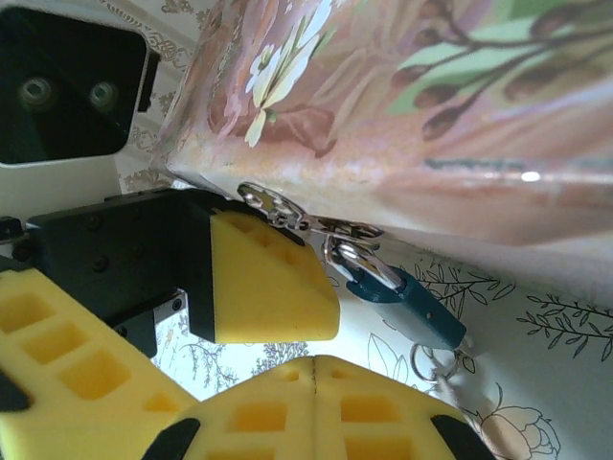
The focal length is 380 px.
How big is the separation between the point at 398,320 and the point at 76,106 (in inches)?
4.46

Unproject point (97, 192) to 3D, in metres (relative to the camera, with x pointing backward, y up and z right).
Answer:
(-0.135, 0.014, -0.077)

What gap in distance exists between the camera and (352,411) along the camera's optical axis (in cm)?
7.2

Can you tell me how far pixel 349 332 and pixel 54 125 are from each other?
126mm

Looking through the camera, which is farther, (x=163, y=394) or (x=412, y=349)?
(x=412, y=349)

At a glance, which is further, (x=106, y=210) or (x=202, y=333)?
(x=202, y=333)

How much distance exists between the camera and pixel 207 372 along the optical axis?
25.1 cm

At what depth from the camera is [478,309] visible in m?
0.115

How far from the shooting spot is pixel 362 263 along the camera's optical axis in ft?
0.330

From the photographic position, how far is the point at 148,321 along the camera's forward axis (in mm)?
152

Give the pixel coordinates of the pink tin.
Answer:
(431, 115)

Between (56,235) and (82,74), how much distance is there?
4.8cm

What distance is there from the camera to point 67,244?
4.57 inches

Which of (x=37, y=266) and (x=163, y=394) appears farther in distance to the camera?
(x=37, y=266)

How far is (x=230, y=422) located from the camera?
0.209ft

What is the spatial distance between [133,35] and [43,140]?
4.0 cm

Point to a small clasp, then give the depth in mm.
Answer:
(279, 205), 94 mm

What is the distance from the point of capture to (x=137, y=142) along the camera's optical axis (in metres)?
0.598

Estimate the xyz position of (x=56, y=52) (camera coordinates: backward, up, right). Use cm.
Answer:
(-9.7, 4.6, -6.6)
